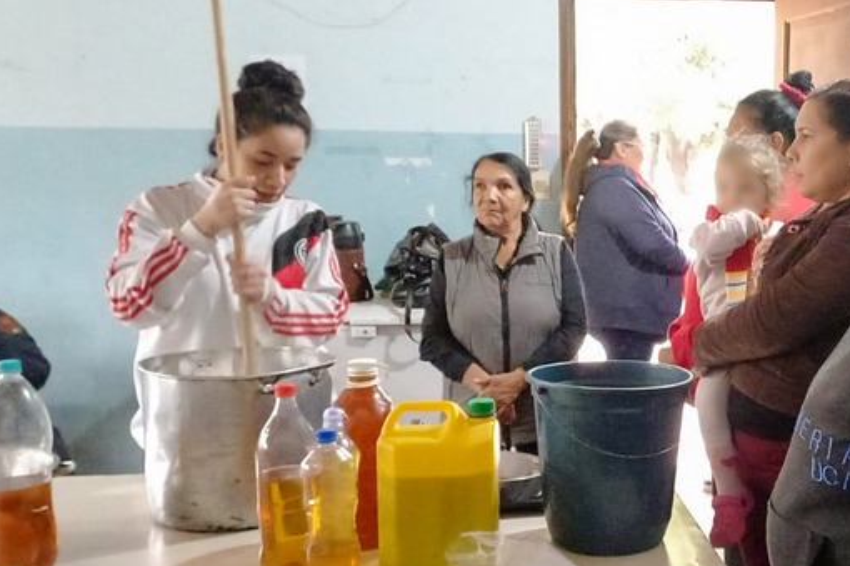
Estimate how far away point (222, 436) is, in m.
1.199
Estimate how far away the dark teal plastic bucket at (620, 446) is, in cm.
117.0
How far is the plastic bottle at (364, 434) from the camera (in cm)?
120.7
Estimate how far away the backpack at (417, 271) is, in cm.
323.2
